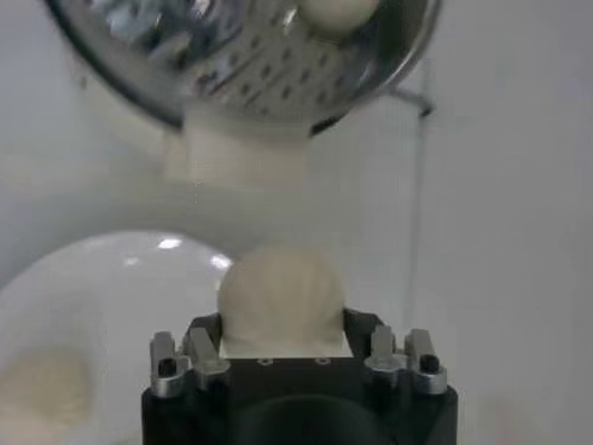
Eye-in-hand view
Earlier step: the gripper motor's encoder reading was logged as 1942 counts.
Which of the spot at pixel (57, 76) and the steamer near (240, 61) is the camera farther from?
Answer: The spot at pixel (57, 76).
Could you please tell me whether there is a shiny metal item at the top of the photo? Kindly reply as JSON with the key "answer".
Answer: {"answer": "yes"}
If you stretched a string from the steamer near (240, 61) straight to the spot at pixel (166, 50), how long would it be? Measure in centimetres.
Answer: 5.7 cm.
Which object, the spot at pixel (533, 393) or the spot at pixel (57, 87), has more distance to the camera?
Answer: The spot at pixel (533, 393).
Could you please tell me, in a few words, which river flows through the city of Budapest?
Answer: The Danube
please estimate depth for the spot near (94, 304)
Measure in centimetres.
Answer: 37.6 cm.
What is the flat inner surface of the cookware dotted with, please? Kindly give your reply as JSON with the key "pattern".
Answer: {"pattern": "small holes"}
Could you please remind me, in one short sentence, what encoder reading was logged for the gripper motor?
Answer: The logged encoder reading was 1942 counts.
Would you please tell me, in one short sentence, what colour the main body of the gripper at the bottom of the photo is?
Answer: The main body of the gripper is black.
